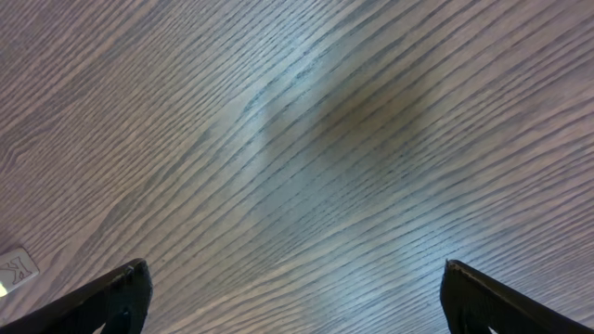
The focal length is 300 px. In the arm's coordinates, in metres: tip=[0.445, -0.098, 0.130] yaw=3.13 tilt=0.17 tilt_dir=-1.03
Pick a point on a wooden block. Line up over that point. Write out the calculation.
Wooden block: pixel (19, 270)
Spot straight below the gripper: (312, 162)
Offset right in the image ≈ -0.262 m
Offset up in the image ≈ -0.108 m
Image right, in the arm's axes = (cos(yaw), sin(yaw)) = (cos(3.13), sin(3.13)) = (-1.000, 0.012)
Image up, in the arm's axes = (-sin(yaw), cos(yaw)) = (-0.012, -1.000)
Move = offset right × image right + offset up × image up = -0.262 × (-1.000, 0.012) + (-0.108) × (-0.012, -1.000) = (0.263, 0.105) m
New position = tip + move = (0.445, -0.098) + (0.263, 0.105) = (0.708, 0.007) m
Distance to move = √(0.263² + 0.105²) = 0.283 m
Lined up before moving (within 0.02 m)? 0.283 ≥ 0.02, so no
